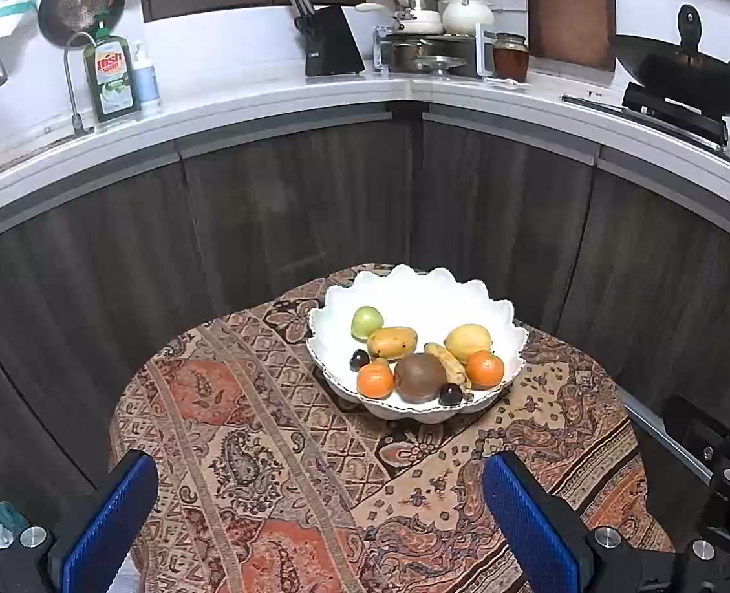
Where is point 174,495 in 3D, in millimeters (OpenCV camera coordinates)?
(-202, 211, 351)

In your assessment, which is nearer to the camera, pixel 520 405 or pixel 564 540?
pixel 564 540

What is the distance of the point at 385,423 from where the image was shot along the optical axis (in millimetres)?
452

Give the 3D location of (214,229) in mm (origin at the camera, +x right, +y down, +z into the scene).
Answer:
(-236, -111, 598)

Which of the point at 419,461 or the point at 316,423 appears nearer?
the point at 419,461

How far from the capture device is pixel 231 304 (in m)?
0.680

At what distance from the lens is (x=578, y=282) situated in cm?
56.3

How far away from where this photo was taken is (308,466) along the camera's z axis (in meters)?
0.399

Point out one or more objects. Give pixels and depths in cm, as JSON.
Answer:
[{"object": "white scalloped bowl", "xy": [509, 325], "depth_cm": 51.3}, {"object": "cloth-covered table", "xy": [260, 548], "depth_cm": 31.3}, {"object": "fruits", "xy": [419, 361], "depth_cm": 46.3}]

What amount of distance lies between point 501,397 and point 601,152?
364 millimetres

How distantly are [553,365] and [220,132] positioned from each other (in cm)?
58.9

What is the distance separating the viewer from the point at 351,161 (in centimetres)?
70.0

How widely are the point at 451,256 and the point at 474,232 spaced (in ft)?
0.290

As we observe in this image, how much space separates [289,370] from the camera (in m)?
0.523

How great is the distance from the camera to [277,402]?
1.562 ft

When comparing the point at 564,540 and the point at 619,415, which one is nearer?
the point at 564,540

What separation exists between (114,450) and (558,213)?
27.51 inches

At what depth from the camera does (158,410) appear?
450mm
